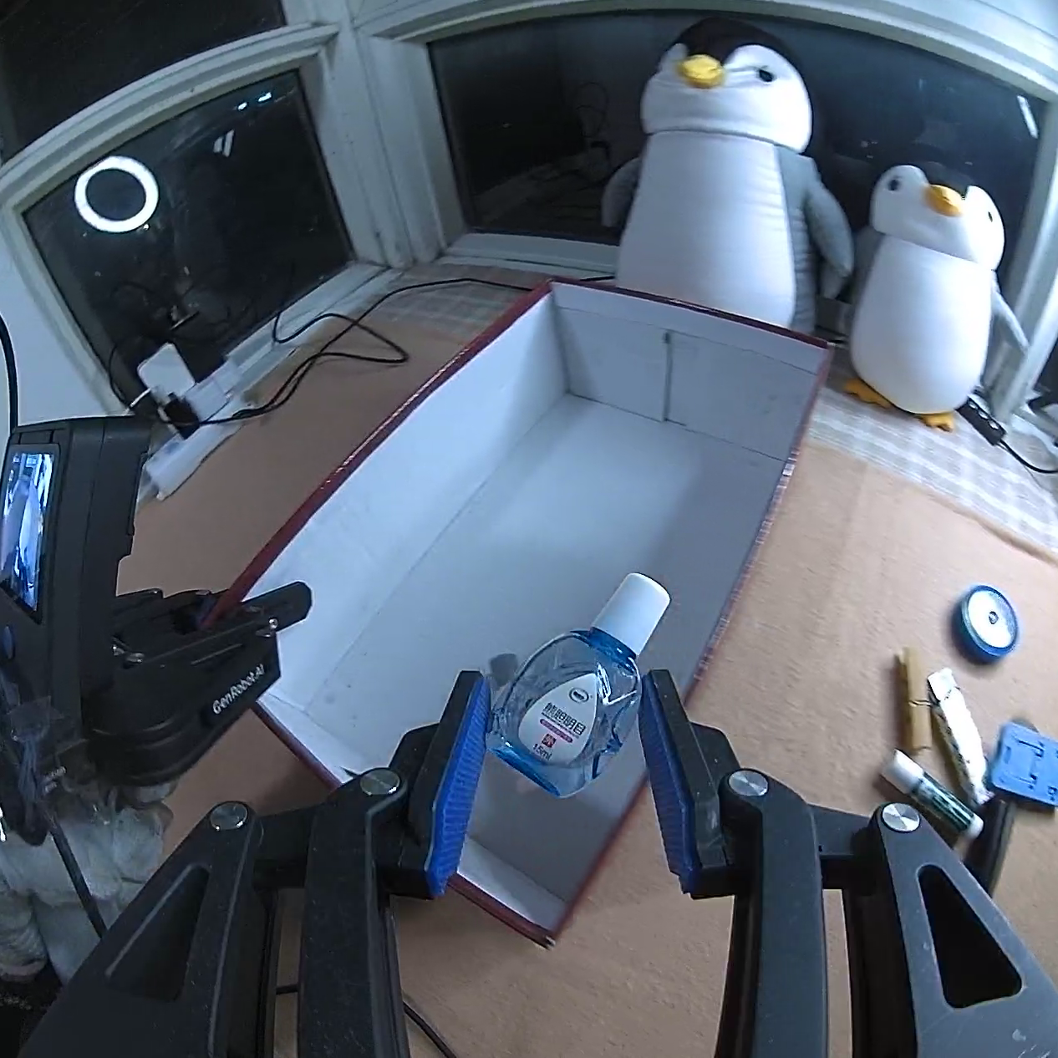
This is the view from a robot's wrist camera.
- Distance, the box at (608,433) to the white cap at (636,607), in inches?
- 10.0in.
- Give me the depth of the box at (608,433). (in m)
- 0.362m.
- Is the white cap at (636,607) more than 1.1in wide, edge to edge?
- No.
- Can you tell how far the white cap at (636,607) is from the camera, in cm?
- 12.9cm.
